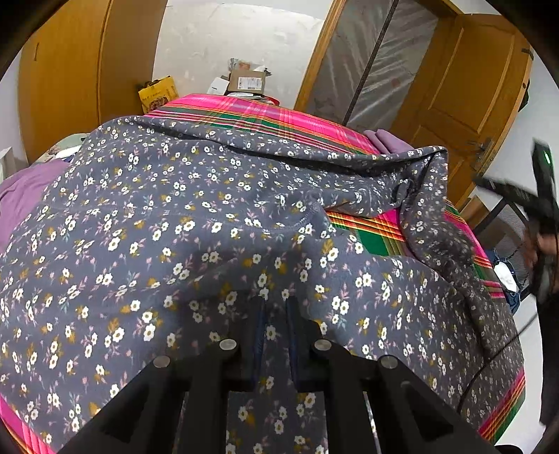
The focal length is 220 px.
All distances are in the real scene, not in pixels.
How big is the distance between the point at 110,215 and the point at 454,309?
1.136 feet

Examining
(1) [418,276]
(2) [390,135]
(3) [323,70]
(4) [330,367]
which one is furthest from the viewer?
(3) [323,70]

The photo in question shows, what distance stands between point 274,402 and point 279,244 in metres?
0.101

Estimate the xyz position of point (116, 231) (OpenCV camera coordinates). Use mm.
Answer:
(-114, 1, 120)

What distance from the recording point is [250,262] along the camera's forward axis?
0.132 m

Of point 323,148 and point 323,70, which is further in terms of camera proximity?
point 323,70

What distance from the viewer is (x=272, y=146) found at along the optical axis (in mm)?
254

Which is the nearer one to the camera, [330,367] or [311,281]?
[330,367]

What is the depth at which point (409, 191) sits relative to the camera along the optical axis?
0.894 feet

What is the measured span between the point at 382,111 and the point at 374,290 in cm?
176.7

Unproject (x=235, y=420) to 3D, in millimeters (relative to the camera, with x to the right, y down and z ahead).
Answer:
(-22, 95, 73)

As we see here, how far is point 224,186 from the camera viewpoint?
20.0 cm

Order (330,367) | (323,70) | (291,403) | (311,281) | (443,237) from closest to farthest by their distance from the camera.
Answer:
(330,367) → (291,403) → (311,281) → (443,237) → (323,70)

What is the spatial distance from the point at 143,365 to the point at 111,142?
0.261 metres

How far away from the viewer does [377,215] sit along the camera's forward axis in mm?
245

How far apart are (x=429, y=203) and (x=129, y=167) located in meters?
0.358

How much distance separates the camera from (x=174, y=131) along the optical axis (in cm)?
24.0

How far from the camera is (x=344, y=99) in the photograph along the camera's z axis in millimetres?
1370

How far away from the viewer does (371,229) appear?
227 millimetres

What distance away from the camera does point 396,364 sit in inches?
2.24

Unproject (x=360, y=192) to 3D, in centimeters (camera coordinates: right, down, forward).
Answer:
(8.2, -3.6, 20.8)

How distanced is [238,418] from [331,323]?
83mm

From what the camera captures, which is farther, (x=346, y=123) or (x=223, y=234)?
(x=346, y=123)
